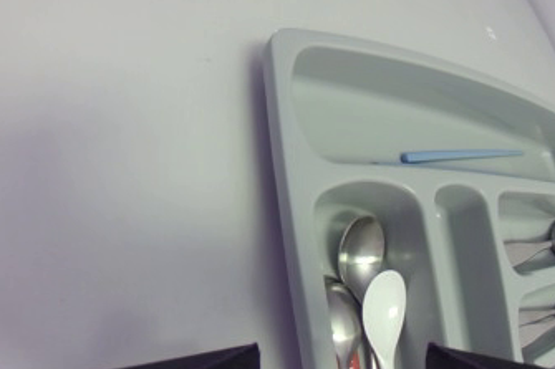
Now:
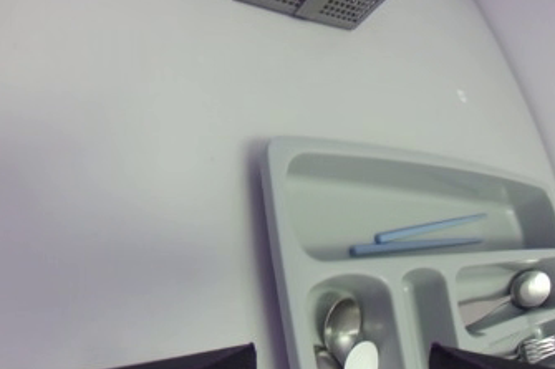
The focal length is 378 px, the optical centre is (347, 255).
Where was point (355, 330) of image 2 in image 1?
[377, 256]
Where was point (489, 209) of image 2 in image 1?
[524, 146]
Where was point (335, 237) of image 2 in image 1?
[353, 150]
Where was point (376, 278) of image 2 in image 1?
[404, 190]
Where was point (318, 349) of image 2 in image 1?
[331, 282]
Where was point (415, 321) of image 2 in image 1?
[449, 256]
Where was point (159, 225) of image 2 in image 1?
[136, 127]
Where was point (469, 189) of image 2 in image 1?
[504, 117]
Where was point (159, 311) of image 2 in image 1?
[128, 227]
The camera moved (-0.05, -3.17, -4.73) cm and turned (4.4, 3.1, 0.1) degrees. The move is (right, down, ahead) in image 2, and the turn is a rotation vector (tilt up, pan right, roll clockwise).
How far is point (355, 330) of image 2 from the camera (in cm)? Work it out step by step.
In image 1: (377, 256)
Lens distortion: small
Without the rotation = (377, 256) rotated by (-4.4, -3.1, -0.1) degrees = (357, 285)
Shift in y = 285 − 330 = -45 px
Pixels from centre = 285 − 255 = 30 px
Depth = (focal length × move down − pixels from centre × move ahead) / shift = (378 × (-3.17) − 30 × (-4.73)) / (-45) = (-1198.26 − (-141.9)) / (-45) = -1056.36 / (-45) = 23.5 cm
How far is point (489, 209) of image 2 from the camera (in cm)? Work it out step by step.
In image 1: (524, 146)
Lens distortion: too large to triangulate
Estimated depth ≈ 41.2 cm
